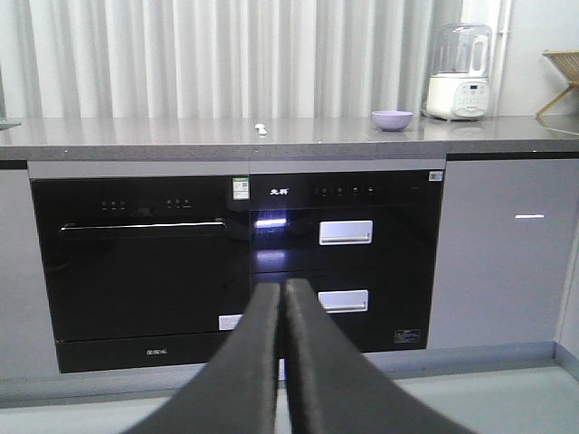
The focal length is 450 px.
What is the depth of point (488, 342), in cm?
155.1
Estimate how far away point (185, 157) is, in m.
1.239
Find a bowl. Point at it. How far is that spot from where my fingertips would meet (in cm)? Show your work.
Where the fingertips would meet: pixel (280, 310), depth ≈ 12.0 cm
Bowl: pixel (389, 119), depth ≈ 144.8 cm
Ahead = object depth - fingertip depth = 144.8 - 12.0 = 132.8 cm
Right of the fingertips ≈ 35.3 cm
Down from the fingertips ≈ -28.3 cm
Straight-line distance = √(ahead² + right² + down²) = √(132.8² + 35.3² + (-28.3)²) = 140.3 cm
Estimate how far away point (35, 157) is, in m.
1.194
